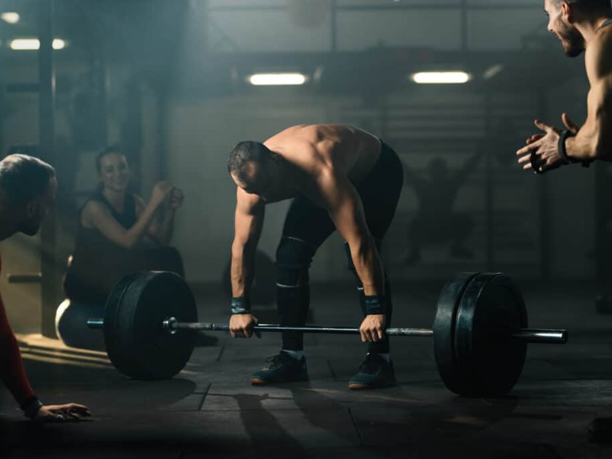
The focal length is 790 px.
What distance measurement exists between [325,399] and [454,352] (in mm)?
503

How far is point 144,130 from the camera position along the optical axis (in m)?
8.28

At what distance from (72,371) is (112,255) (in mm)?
767

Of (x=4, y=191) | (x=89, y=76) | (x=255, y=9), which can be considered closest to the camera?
(x=4, y=191)

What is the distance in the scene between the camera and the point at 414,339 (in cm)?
417

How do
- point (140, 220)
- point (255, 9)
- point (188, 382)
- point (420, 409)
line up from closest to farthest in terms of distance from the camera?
point (420, 409), point (188, 382), point (140, 220), point (255, 9)

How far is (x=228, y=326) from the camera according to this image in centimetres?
273

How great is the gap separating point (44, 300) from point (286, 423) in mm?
2465

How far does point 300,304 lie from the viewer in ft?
9.56

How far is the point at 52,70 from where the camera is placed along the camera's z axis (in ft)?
13.9

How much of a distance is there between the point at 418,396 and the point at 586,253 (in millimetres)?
6384

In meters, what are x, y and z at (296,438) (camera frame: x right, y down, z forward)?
(-0.02, 0.54, 2.06)

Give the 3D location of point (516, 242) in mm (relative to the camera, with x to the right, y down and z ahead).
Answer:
(2238, 142, 8410)

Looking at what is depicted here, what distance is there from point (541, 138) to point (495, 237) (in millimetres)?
6594

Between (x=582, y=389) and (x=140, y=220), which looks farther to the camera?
(x=140, y=220)

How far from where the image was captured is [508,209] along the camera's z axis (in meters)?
8.43

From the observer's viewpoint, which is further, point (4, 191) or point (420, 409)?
point (420, 409)

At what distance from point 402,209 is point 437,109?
1161 millimetres

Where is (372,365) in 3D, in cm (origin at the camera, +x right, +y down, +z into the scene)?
(24, 49, 283)

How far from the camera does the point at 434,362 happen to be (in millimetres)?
3368

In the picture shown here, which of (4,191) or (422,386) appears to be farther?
(422,386)

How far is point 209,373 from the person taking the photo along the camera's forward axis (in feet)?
10.3

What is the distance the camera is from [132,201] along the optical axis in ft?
12.9
